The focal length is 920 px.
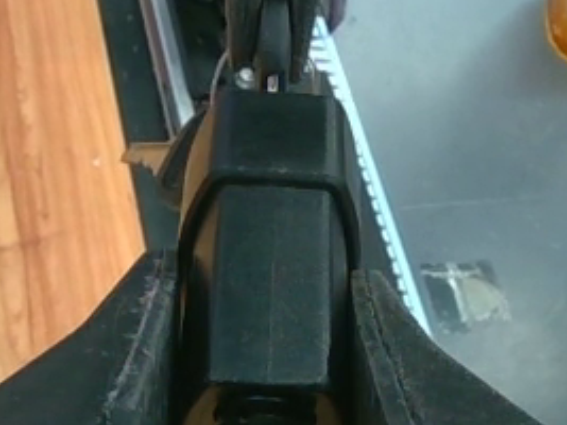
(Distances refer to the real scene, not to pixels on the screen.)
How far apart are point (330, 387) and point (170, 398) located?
0.064ft

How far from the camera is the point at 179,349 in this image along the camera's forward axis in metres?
0.120

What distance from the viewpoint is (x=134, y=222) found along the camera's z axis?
1.707 ft

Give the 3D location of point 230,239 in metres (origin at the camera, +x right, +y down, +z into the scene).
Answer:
(-0.007, 0.003, 0.122)

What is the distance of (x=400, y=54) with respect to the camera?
0.674m

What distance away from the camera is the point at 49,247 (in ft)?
1.615

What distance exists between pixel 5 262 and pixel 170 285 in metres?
0.373

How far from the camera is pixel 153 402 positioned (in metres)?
0.098

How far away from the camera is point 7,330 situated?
0.462 meters

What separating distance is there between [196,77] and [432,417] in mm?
510

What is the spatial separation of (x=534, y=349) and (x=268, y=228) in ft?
1.645

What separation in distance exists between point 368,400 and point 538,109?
0.642 m

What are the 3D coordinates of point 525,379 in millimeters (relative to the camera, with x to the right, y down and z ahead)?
(151, 103, 578)

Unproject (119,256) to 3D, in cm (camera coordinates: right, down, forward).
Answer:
(-9.0, 2.4, 50.8)

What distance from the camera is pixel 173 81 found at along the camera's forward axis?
1.894 ft

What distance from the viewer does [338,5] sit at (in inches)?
26.24

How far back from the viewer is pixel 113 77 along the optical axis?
0.570 meters
